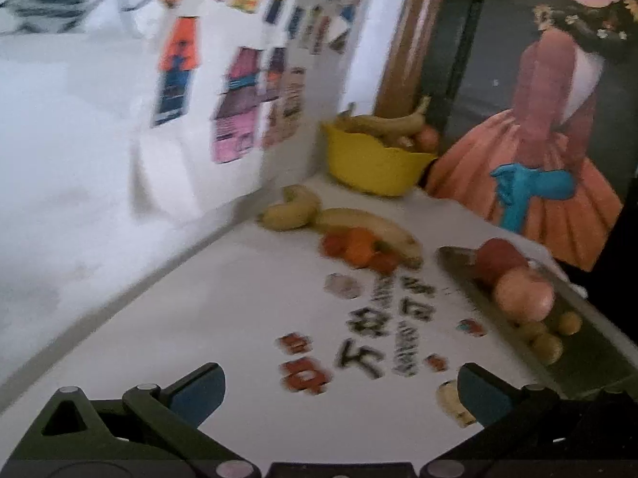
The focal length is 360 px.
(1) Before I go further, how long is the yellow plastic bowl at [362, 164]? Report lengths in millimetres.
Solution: 165 mm.
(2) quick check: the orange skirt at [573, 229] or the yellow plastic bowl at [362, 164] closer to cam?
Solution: The yellow plastic bowl.
